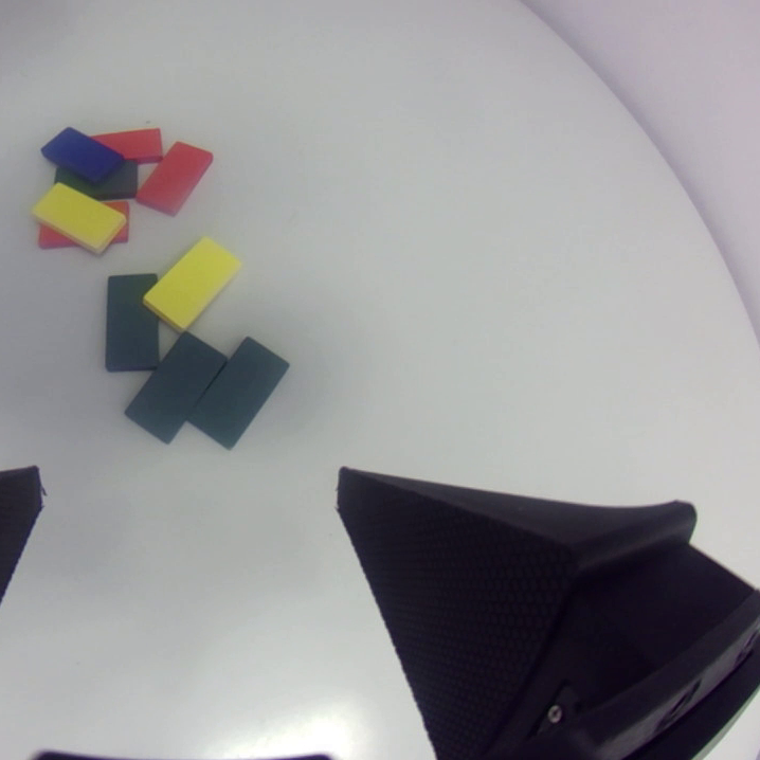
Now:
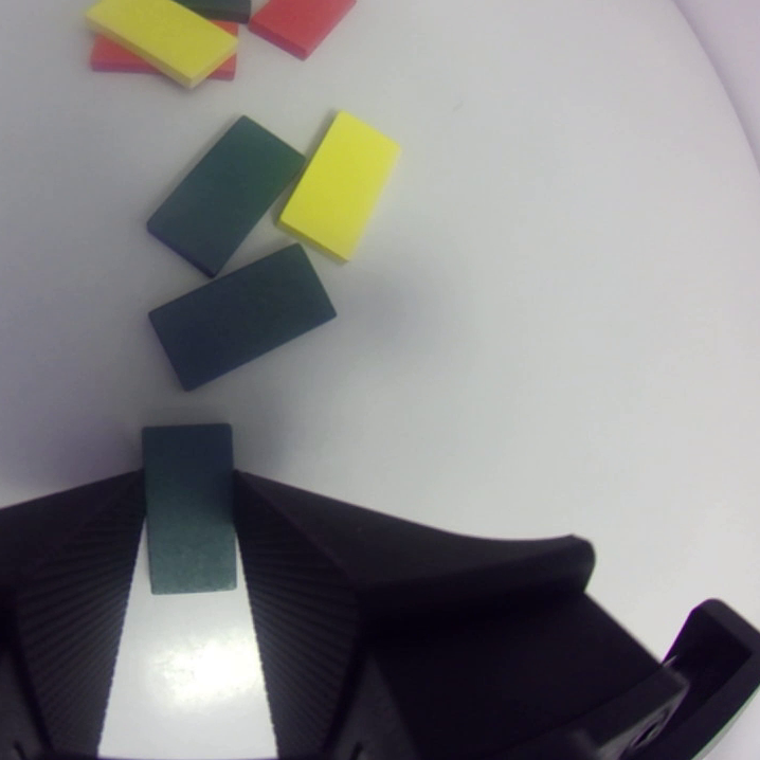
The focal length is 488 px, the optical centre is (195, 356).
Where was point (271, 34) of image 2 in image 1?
[150, 203]
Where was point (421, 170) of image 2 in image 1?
[262, 273]
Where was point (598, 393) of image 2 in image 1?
[453, 400]
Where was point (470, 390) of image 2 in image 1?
[318, 416]
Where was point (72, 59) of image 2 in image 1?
[27, 241]
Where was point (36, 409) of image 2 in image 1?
[23, 462]
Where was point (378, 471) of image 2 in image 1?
[251, 481]
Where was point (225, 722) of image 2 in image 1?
[173, 684]
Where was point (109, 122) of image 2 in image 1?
[53, 282]
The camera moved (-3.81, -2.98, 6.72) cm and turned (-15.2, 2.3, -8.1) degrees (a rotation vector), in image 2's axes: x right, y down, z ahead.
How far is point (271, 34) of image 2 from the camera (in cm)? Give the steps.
Match in image 1: (150, 203)
Lens distortion: too large to triangulate
Depth by eye ~ 12.4 cm
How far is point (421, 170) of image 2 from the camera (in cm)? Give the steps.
Match in image 1: (262, 273)
Lens distortion: too large to triangulate
Depth by eye ~ 12.7 cm
